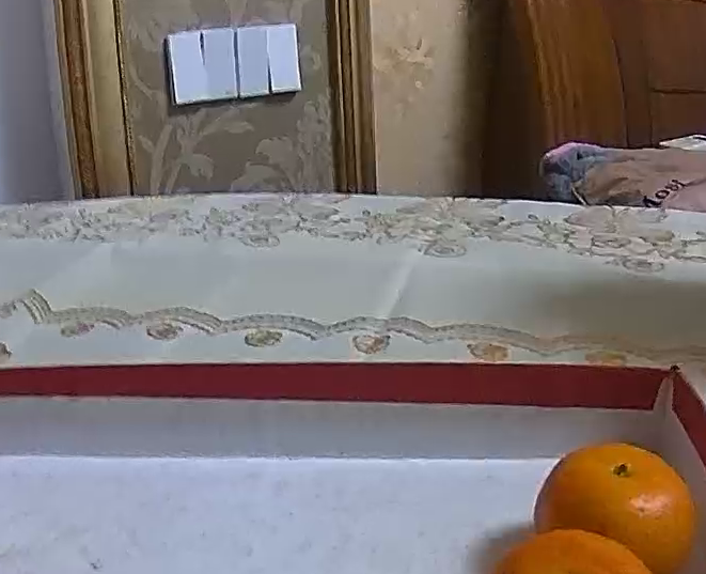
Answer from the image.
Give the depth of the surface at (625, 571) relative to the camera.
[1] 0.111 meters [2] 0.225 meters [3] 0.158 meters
[3]
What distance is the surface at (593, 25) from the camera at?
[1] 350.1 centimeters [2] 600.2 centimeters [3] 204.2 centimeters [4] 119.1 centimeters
[4]
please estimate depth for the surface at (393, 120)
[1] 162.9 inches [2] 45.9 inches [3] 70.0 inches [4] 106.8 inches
[2]
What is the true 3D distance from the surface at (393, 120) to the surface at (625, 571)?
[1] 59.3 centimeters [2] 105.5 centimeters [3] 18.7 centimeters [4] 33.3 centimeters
[2]
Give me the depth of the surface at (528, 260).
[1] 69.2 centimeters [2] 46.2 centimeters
[2]
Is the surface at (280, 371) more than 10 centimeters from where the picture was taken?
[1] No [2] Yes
[2]
